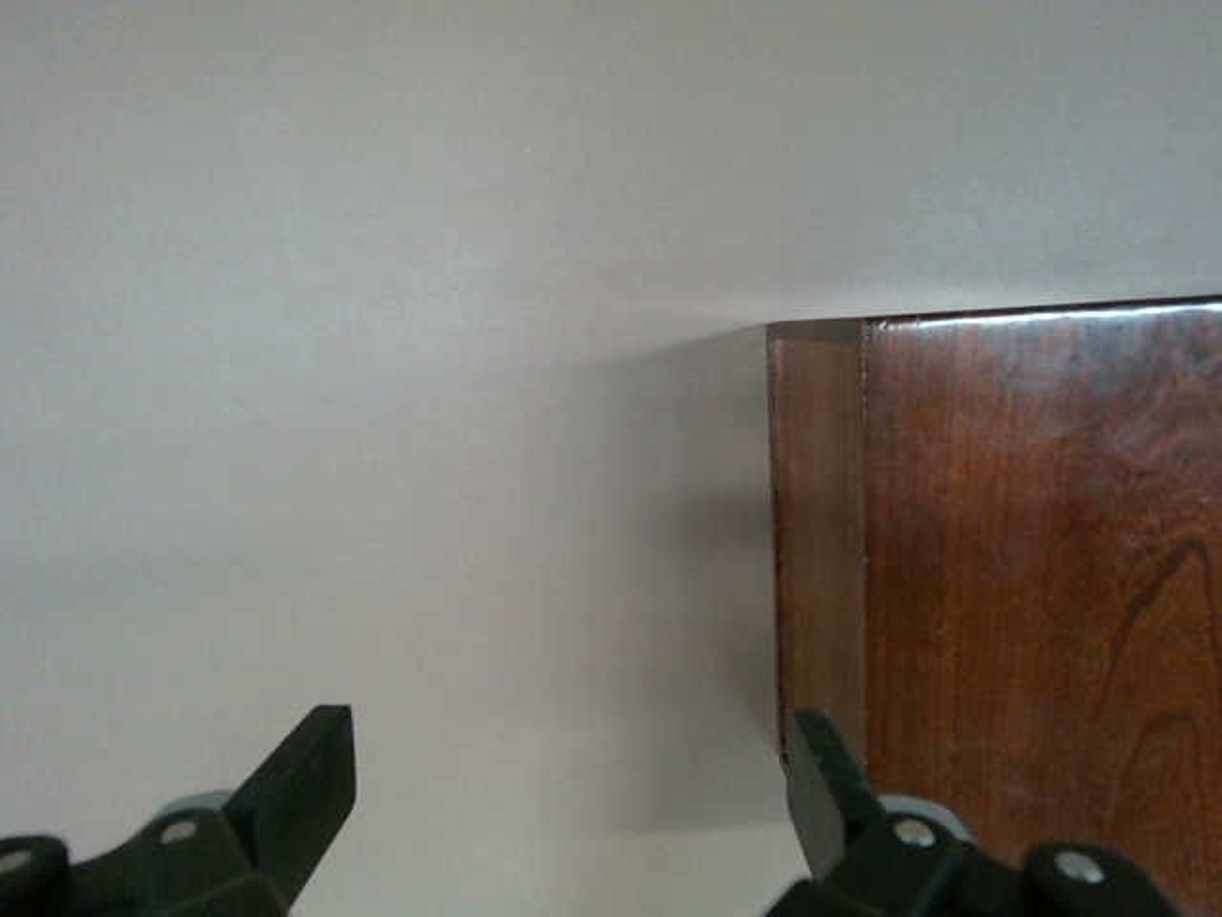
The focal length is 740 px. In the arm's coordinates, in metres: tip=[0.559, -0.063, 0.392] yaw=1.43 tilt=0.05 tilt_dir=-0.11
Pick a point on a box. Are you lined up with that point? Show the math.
Box: at (1032, 574)
Going straight down, the gripper lands at: (602, 474)
Offset right in the picture ≈ 0.210 m
Offset up in the picture ≈ -0.021 m
Picture right, in the arm's axes = (cos(yaw), sin(yaw)) = (cos(1.43), sin(1.43)) = (0.140, 0.990)
Picture up, in the arm's axes = (-sin(yaw), cos(yaw)) = (-0.990, 0.140)
Move = offset right * picture right + offset up * picture up = 0.210 * (0.140, 0.990) + (-0.021) * (-0.990, 0.140) = (0.050, 0.205) m
Target = tip + move = (0.559, -0.063) + (0.050, 0.205) = (0.609, 0.142) m
Distance to move = sqrt(0.050^2 + 0.205^2) = 0.211 m
Lined up (within 0.02 m)? 0.211 >= 0.02, so no
